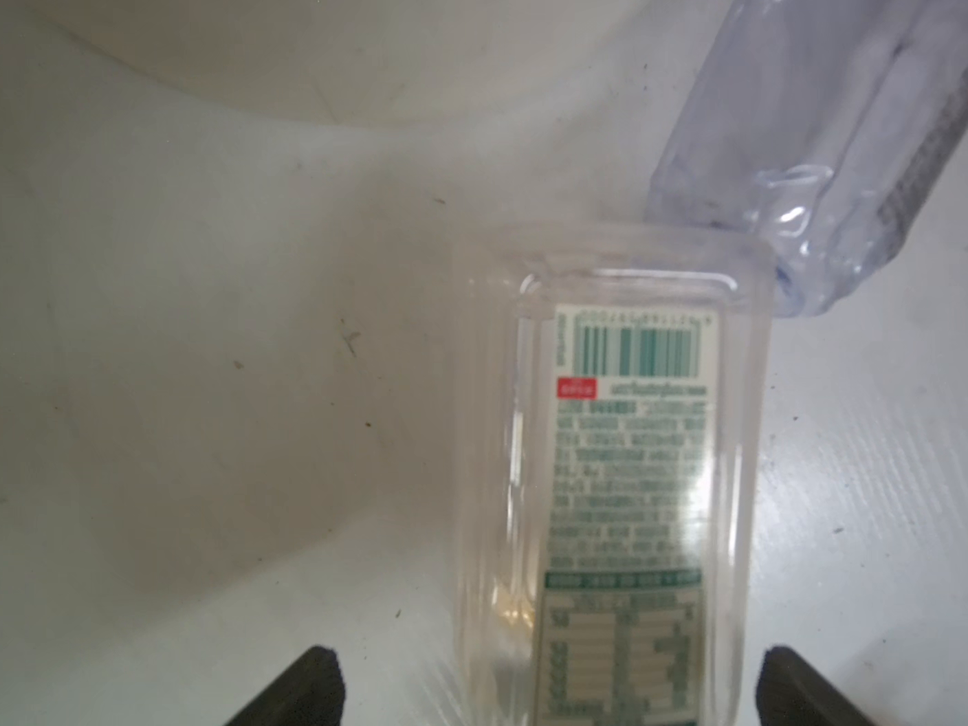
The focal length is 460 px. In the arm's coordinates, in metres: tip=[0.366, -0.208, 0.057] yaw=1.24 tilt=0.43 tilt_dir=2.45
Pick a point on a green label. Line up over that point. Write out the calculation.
Green label: pixel (613, 513)
Going straight down, the gripper lands at: (551, 671)
Error right in the image ≈ 0.007 m
Error up in the image ≈ 0.037 m
Image right, in the arm's axes = (cos(yaw), sin(yaw)) = (cos(1.24), sin(1.24)) = (0.325, 0.946)
Image up, in the arm's axes = (-sin(yaw), cos(yaw)) = (-0.946, 0.325)
Move = error right × image right + error up × image up = 0.007 × (0.325, 0.946) + 0.037 × (-0.946, 0.325) = (-0.033, 0.019) m
New position = tip + move = (0.366, -0.208) + (-0.033, 0.019) = (0.333, -0.189) m
Distance to move = √((-0.033)² + 0.019²) = 0.038 m
Lined up before moving (within 0.02 m)? 0.038 ≥ 0.02, so no
